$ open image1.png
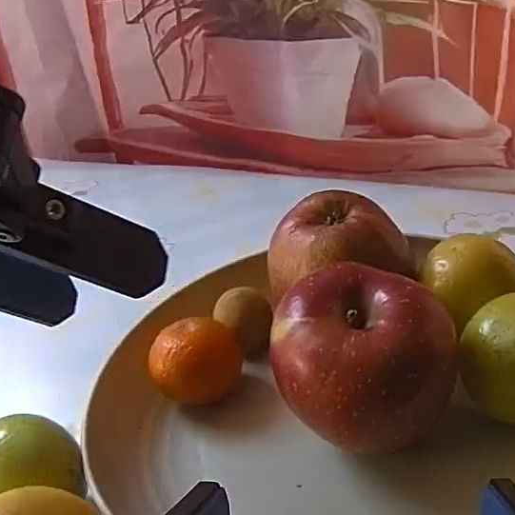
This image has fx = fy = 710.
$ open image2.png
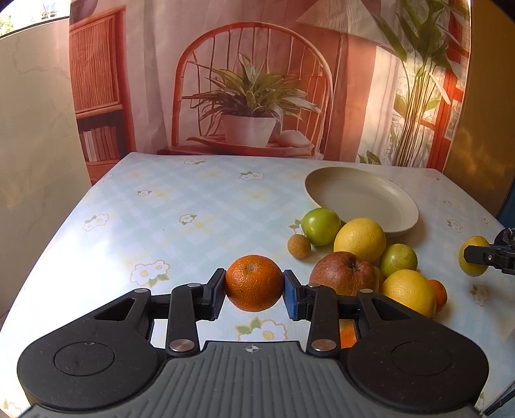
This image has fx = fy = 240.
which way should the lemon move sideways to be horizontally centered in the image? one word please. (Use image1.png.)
Right.
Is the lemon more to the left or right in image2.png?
Right.
